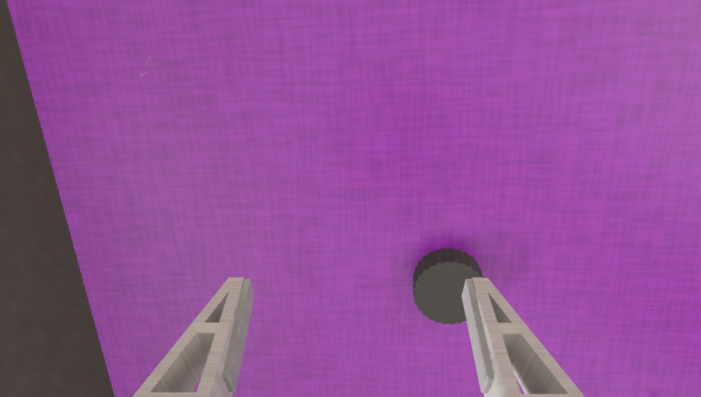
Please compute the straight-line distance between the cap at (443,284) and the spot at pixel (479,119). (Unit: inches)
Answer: 3.6 inches or so.
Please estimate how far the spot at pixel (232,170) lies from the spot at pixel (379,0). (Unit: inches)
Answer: My estimate is 4.8 inches.
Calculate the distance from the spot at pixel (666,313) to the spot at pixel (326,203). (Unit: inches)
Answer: Looks like 8.2 inches.
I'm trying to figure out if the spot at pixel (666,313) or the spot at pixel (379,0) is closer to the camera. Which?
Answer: The spot at pixel (379,0) is nearer the lens.
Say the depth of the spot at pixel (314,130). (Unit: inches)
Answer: Roughly 10.1 inches.
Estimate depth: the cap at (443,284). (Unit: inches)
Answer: The cap at (443,284) sits about 10.3 inches away.
